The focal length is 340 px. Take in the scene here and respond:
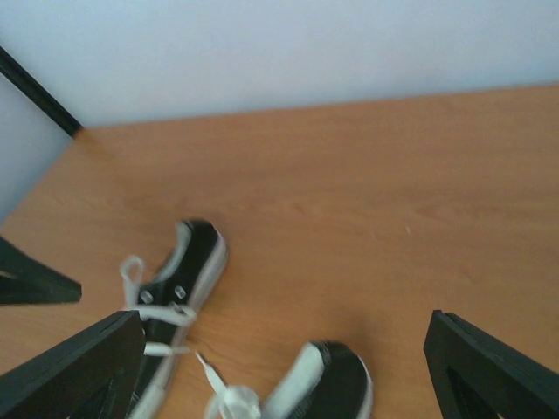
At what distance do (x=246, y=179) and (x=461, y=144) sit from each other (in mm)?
277

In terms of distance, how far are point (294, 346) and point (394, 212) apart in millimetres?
176

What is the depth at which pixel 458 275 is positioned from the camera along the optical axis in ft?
1.02

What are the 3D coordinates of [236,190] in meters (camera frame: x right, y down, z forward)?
(-0.061, -0.026, 0.482)

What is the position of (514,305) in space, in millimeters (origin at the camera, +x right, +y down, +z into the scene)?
(195, 80, 281)

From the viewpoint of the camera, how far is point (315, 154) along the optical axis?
0.47 metres

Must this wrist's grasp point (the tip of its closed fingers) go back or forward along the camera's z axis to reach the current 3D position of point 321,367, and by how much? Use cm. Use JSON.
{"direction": "forward", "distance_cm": 15.0}

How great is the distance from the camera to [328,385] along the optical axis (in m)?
0.26

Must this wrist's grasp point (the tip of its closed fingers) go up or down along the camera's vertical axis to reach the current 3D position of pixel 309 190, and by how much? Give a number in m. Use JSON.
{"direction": "up", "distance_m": 0.057}

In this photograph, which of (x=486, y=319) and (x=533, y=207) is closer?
(x=486, y=319)

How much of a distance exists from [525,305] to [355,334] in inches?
5.60

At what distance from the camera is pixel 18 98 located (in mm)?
720

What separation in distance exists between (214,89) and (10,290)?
484 millimetres

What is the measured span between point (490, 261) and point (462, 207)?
64 millimetres

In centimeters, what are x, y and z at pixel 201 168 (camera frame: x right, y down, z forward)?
(-12.4, -6.3, 54.0)

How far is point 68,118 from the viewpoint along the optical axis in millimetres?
797

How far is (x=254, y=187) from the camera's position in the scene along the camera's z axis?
473 millimetres

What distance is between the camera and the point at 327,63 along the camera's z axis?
501 millimetres

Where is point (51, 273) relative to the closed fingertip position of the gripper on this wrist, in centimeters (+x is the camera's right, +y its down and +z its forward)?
(-13.7, 0.5, 10.6)

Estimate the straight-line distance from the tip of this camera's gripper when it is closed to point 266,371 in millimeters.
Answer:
254

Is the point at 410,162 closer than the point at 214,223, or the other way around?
the point at 410,162

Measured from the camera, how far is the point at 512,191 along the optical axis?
0.34 m

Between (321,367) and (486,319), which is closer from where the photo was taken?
(321,367)

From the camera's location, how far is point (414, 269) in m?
0.33

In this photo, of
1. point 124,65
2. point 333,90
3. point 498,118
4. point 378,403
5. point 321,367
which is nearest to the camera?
point 321,367

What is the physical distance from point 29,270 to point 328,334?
242mm

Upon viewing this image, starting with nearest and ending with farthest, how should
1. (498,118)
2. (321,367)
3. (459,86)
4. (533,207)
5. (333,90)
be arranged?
(321,367) → (533,207) → (498,118) → (459,86) → (333,90)
